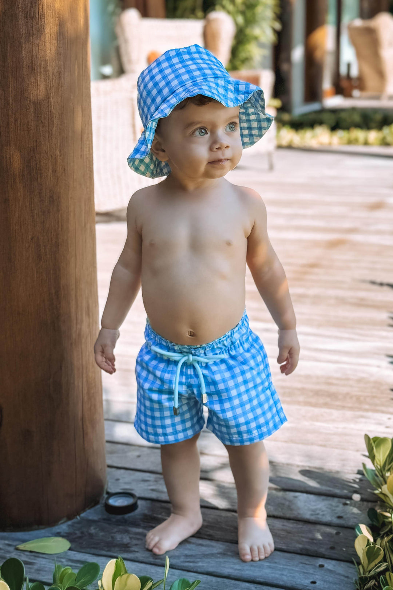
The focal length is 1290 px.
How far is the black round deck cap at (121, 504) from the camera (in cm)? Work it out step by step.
Opposite edges: (104, 503), (137, 503)
True size ~ 5.8 cm
Apparent size = 137 - 104 = 33 px
Distance from the camera = focal length * true size / apparent size = 1290 * 5.8 / 33 = 226.7 cm
